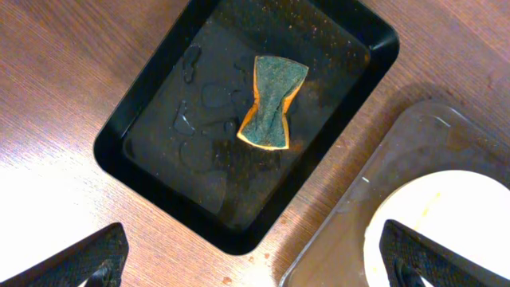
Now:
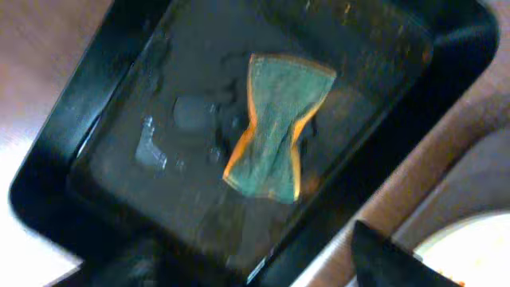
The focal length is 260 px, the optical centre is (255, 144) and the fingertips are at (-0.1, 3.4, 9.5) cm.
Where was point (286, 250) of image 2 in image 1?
[280, 193]
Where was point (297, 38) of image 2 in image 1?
[284, 47]
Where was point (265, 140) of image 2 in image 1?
[265, 109]
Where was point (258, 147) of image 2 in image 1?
[261, 113]
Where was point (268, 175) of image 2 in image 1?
[268, 132]
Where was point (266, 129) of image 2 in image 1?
[266, 101]
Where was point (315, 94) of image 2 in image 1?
[296, 79]
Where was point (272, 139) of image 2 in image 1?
[270, 108]
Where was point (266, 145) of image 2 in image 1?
[266, 112]
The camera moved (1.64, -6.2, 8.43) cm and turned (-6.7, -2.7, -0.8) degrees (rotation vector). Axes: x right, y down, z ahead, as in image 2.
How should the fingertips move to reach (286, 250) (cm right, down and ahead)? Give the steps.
Same point in image 1: (280, 193)
Lens distortion: small
Without the rotation = (280, 193) rotated by (6.7, 2.7, 0.8) degrees = (292, 163)
Parallax in y = 163 − 250 = -87 px
Pixels from centre = 163 − 144 = 19 px
Depth = (focal length × move down − pixels from centre × move ahead) / parallax = (260 × (-6.2) − 19 × 8.43) / (-87) = (-1612 − 160.17) / (-87) = -1772.17 / (-87) = 20.4 cm
Right of the camera = (x − centre x) × depth / focal length = (286 − 255) × 20.4 / 260 = 2.4 cm
Down from the camera = (y − centre y) × depth / focal length = (250 − 144) × 20.4 / 260 = 8.3 cm
Offset = (right, down, depth) − fingertips = (2.4, 8.3, 20.4) − (-0.1, 3.4, 9.5) = (2.5, 4.9, 10.9) cm
Is that point where the fingertips would close? no
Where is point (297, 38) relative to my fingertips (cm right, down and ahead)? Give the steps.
Same point in image 1: (284, 47)
Lens distortion: small
Without the rotation = (284, 47) rotated by (6.7, 2.7, 0.8) degrees = (300, 10)
Parallax in y = 10 − 38 = -28 px
Pixels from centre = 10 − 144 = -134 px
Depth = (focal length × move down − pixels from centre × move ahead) / parallax = (260 × (-6.2) − (-134) × 8.43) / (-28) = (-1612 − (-1129.62)) / (-28) = -482.38 / (-28) = 17.2 cm
Right of the camera = (x − centre x) × depth / focal length = (297 − 255) × 17.2 / 260 = 2.8 cm
Down from the camera = (y − centre y) × depth / focal length = (38 − 144) × 17.2 / 260 = -7.0 cm
Offset = (right, down, depth) − fingertips = (2.8, -7.0, 17.2) − (-0.1, 3.4, 9.5) = (2.9, -10.4, 7.7) cm
Is that point where the fingertips would close? no
